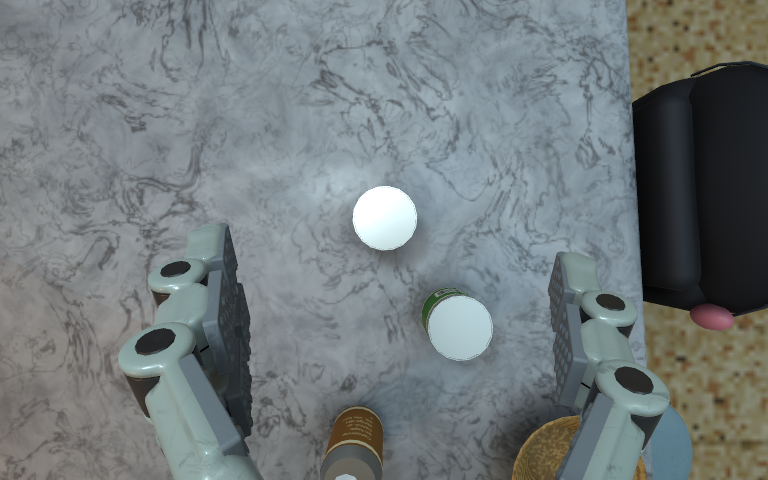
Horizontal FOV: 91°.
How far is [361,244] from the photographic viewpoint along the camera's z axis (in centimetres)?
51.3

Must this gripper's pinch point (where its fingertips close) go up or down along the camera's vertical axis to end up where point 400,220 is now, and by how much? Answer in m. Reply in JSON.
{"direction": "up", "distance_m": 0.035}

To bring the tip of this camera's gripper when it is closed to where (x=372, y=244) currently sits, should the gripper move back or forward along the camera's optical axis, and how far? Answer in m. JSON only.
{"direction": "forward", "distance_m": 0.279}

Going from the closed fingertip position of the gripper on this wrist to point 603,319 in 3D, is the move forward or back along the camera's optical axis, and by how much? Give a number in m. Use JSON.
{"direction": "back", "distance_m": 0.038}

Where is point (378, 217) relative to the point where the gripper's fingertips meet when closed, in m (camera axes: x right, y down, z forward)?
(-0.011, -0.038, 0.280)

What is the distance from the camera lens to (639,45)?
49.72 inches

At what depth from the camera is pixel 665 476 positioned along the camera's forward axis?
0.984 metres

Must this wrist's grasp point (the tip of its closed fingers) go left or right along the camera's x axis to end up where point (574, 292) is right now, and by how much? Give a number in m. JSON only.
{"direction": "right", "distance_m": 0.056}

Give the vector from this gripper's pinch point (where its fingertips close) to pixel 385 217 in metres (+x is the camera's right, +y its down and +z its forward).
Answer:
(-0.003, -0.038, 0.279)

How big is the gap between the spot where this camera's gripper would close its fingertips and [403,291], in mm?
371

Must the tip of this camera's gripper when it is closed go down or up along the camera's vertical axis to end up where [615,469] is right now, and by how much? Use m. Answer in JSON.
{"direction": "down", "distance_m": 0.032}

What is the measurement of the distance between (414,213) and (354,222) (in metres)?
0.068

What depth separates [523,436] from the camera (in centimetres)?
50.6

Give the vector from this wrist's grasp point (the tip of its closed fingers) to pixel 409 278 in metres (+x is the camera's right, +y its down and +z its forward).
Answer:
(0.030, 0.040, 0.366)

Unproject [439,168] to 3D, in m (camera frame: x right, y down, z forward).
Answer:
(0.075, -0.097, 0.513)

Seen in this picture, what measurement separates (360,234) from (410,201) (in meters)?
0.067

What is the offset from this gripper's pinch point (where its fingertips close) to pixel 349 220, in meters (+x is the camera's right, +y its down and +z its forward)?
(-0.051, -0.039, 0.368)

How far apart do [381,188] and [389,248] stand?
6.8 cm

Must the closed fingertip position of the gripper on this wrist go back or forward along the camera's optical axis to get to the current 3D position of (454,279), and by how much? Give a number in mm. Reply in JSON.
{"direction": "forward", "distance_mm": 365}

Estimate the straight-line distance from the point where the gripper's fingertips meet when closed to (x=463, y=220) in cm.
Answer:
38.3
